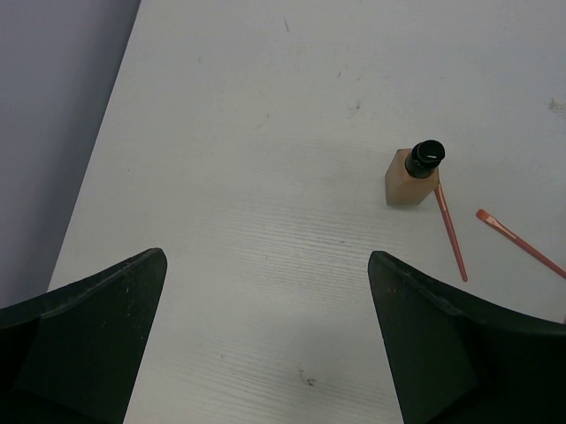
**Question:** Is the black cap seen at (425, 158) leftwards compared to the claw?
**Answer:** no

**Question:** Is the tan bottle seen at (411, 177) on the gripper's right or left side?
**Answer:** right

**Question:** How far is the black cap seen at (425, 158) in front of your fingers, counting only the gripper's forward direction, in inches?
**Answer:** 4.2

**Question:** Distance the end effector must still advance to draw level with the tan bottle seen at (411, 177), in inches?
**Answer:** 4.5

